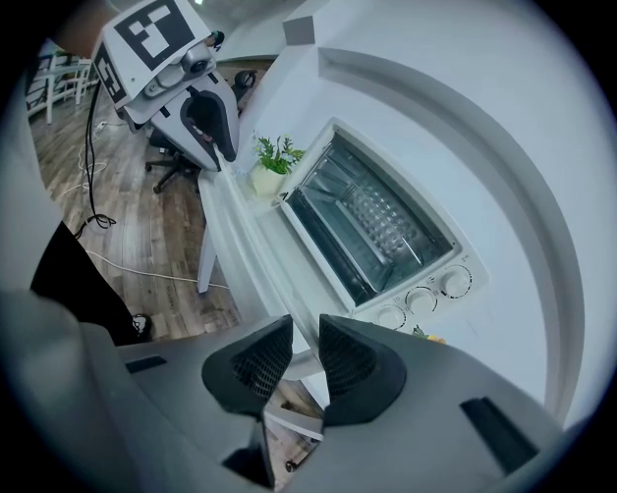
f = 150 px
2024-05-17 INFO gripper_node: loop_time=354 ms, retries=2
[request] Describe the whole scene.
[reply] A gripper with dark fingertips reaches toward a white countertop appliance with a glass front and round knobs, next to a small potted plant. Another gripper with black and white square markers is at the upper left. Behind them is a room with a wood-look floor, a wheeled chair and some cables.
[request] how far is it the spot at pixel (293, 214) to the toaster oven near (372, 227)
[reply] 11.0 inches or so.
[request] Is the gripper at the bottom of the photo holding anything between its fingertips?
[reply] No, there is nothing between its fingertips.
[request] Which of the spot at pixel (293, 214) and the spot at pixel (300, 128) is at the greater distance from the camera?
[reply] The spot at pixel (300, 128).
[request] How far is the toaster oven near (372, 227) from me, looking through this camera?
[reply] The depth is 18.9 inches.
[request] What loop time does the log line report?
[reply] The log line reports a loop time of 354 ms.
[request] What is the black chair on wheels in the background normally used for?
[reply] It is normally used for sitting on, for example at a desk.
